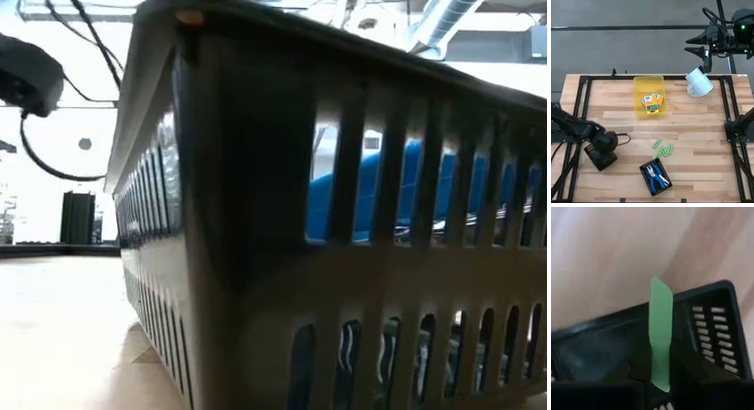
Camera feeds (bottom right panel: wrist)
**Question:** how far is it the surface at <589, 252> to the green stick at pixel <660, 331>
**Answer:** 3.7 in.

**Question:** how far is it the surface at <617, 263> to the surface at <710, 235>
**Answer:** 3.4 in.

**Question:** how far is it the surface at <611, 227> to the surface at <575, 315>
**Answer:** 3.1 in.

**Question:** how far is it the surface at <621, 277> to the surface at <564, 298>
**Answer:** 2.0 in.

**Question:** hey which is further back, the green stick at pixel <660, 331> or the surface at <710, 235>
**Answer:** The surface at <710, 235>.

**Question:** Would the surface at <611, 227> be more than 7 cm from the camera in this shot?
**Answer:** Yep.

